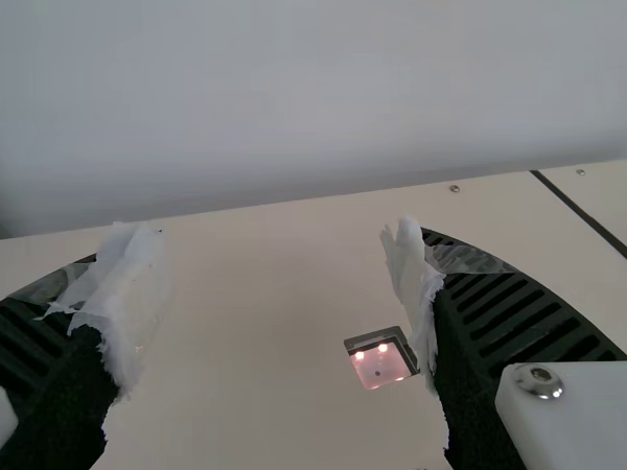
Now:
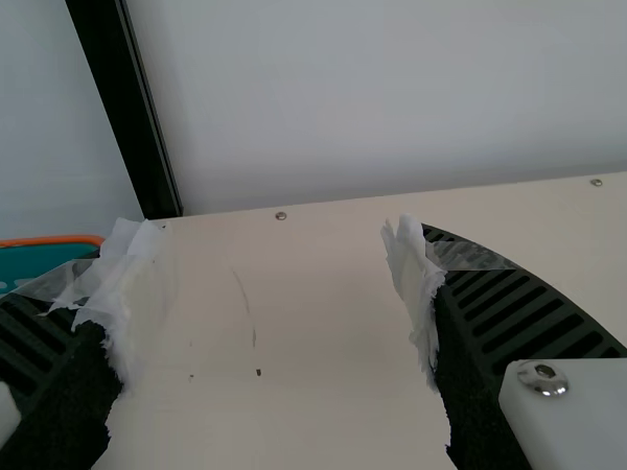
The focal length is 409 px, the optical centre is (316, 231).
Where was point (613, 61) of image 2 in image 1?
[465, 69]
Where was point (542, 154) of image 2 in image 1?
[406, 158]
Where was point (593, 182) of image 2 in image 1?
[451, 188]
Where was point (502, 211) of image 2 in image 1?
[363, 221]
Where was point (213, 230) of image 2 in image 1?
[26, 257]
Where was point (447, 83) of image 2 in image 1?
[303, 84]
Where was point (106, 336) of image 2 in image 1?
on the gripper
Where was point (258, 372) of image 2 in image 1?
hidden
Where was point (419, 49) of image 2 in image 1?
[267, 47]
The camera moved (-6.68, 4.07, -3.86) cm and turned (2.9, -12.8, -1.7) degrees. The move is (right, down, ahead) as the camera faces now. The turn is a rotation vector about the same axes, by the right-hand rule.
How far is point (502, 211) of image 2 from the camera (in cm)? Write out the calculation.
In image 1: (363, 221)
Lens distortion: small
Without the rotation = (363, 221) rotated by (-2.9, 12.8, 1.7) degrees = (460, 245)
Shift in x = 460 - 502 = -42 px
Pixels from centre = 460 - 316 = 144 px
Depth = (focal length * move right - pixels from centre * move ahead) / shift = (409 * (-6.68) - 144 * (-3.86)) / (-42) = (-2732.12 - (-555.84)) / (-42) = -2176.28 / (-42) = 51.8 cm
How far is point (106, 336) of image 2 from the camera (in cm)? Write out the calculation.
In image 1: it moves with the camera, so can't triangulate
Estimated depth ≈ 9.1 cm
